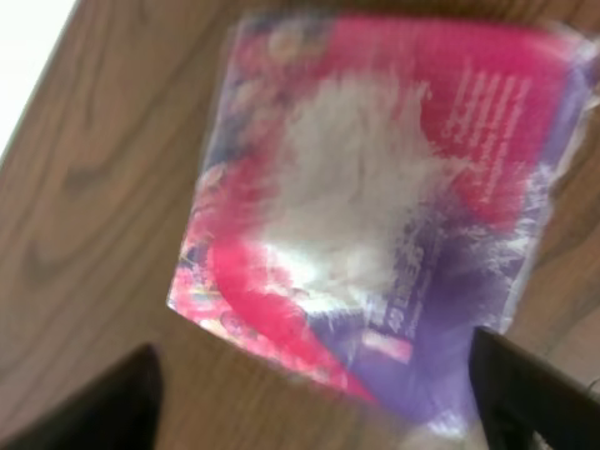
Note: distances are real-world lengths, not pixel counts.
- point (195,343)–point (250,409) distance: 5 centimetres
- point (158,215)–point (51,178) distance: 10 centimetres
- point (68,355)–point (173,63) distance: 21 centimetres
- camera depth of point (161,119): 24 centimetres
